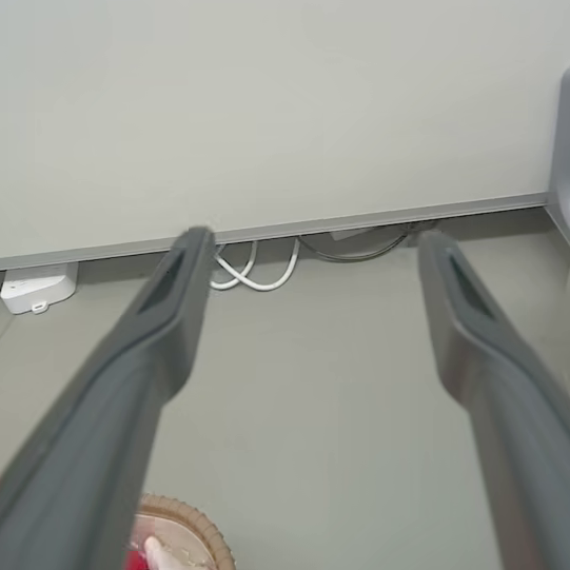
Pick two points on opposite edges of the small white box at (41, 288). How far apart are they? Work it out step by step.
Real size ~ 9.9 cm
Endpoints: (1, 293), (75, 285)
Apparent size = sqrt((75 - 1)**2 + (293 - 285)**2) = 74 px
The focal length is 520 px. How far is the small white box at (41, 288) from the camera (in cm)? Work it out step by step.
Distance from the camera = focal length * real size / apparent size = 520 * 9.9 / 74 = 69.6 cm
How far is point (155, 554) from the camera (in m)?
0.324
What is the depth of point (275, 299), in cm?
66.1
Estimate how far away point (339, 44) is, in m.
0.507
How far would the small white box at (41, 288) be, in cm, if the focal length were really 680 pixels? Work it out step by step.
Distance from the camera = focal length * real size / apparent size = 680 * 9.9 / 74 = 91.0 cm
